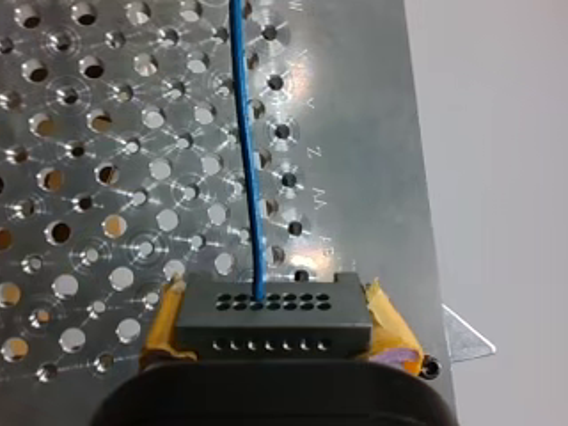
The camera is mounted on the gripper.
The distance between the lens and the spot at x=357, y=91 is 23.0 cm.
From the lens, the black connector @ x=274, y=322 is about 10.9 cm away.
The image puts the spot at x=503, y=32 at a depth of 27.7 cm.
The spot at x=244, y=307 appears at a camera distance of 11.4 cm.
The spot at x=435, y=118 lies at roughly 26.4 cm from the camera.
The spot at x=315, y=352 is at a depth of 11.0 cm.
